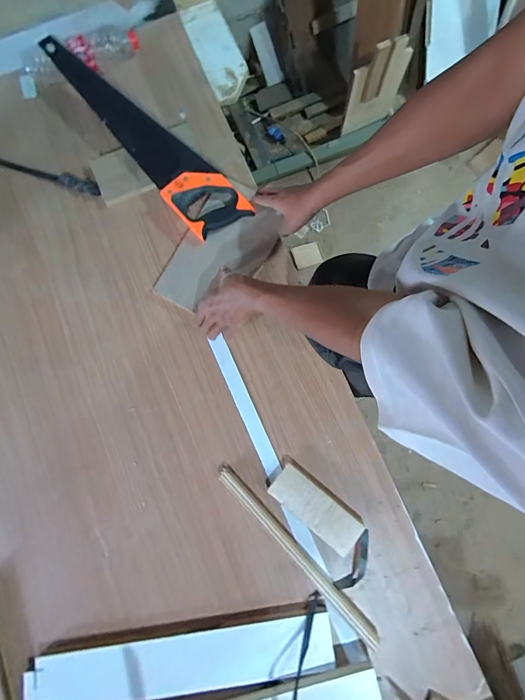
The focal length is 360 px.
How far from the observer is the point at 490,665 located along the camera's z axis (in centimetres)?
115.4

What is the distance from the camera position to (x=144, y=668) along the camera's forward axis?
24.16 inches

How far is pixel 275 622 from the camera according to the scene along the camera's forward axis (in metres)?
0.609

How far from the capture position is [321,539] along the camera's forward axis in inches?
24.09

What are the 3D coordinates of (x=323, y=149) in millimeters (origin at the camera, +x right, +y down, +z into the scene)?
(261, -843, 1411)

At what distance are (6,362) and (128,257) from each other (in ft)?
0.982

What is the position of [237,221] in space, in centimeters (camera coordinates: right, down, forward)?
(-4.3, -24.5, 65.9)

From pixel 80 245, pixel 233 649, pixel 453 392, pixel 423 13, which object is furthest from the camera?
pixel 423 13

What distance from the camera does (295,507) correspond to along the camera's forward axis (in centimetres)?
61.9

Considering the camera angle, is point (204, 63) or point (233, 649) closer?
point (233, 649)

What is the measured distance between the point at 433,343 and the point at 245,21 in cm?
159.2

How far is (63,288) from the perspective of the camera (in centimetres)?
71.0

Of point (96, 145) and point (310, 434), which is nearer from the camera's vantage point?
point (310, 434)

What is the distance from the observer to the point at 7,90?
74.0 centimetres

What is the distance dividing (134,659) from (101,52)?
1.081 m

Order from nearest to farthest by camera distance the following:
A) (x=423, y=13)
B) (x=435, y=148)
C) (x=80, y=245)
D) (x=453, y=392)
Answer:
(x=453, y=392) < (x=435, y=148) < (x=80, y=245) < (x=423, y=13)

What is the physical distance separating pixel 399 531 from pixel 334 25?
1701 millimetres

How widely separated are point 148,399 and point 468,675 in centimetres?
68.8

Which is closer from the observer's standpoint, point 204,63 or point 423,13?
point 204,63

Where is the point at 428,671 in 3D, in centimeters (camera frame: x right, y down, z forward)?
(26.8, 50.4, 59.6)

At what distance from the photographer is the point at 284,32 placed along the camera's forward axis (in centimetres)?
128.1

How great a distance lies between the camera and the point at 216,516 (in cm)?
64.4

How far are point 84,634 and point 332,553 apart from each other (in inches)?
16.32
